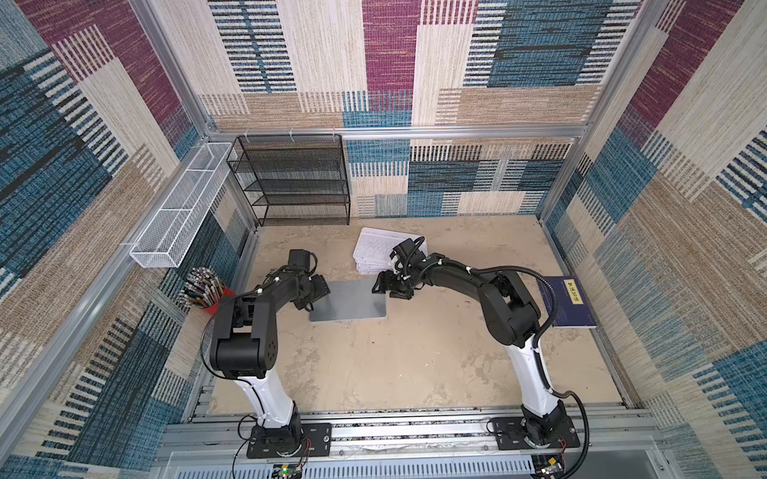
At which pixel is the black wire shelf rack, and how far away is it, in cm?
(286, 179), 112.0 cm
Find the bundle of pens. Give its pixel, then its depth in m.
(203, 287), 0.834 m
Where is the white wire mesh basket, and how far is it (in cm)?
(169, 233), 73.4 cm
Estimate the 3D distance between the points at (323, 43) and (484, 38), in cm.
40.8
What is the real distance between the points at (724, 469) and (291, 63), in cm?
134.7
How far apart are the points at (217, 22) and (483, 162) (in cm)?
87.3
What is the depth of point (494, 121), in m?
0.958
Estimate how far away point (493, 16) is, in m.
0.735
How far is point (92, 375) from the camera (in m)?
0.587
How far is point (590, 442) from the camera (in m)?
0.732
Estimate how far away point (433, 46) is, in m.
0.783
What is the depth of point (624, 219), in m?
0.844
